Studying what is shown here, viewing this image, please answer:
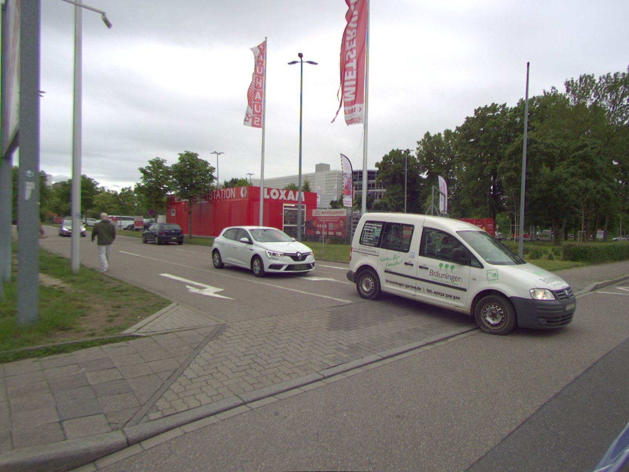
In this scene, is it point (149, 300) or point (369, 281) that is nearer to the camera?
point (149, 300)

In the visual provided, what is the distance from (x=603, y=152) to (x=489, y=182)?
22.6 metres

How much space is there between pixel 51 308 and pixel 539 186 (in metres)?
40.1

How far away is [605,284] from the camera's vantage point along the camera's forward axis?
11.7 m

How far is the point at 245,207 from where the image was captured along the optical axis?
86.0 ft

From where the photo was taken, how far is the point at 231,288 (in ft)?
30.9

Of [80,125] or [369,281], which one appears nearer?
[369,281]

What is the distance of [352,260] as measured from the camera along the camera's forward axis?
852 cm

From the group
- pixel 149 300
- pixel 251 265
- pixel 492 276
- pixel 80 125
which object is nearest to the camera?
pixel 492 276

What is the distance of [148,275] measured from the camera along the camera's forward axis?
12.0 metres

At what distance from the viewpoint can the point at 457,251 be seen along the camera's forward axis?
6.49 meters

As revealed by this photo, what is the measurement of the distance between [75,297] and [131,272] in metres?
5.80

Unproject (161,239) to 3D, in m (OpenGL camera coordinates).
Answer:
(-9.87, -0.21, -25.56)

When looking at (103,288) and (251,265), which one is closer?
(103,288)

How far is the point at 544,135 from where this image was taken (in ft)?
127

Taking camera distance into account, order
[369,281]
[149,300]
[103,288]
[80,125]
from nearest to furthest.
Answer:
1. [149,300]
2. [369,281]
3. [103,288]
4. [80,125]

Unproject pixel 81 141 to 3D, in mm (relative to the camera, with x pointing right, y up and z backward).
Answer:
(-5807, 2257, -9897)

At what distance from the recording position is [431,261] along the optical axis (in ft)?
23.0

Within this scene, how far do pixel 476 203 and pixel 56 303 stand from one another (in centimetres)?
6881

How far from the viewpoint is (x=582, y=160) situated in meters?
35.7

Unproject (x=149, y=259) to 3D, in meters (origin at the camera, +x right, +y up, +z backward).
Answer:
(-7.16, -0.96, -17.22)

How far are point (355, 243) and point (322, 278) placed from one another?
9.97 feet

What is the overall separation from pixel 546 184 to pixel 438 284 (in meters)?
35.0
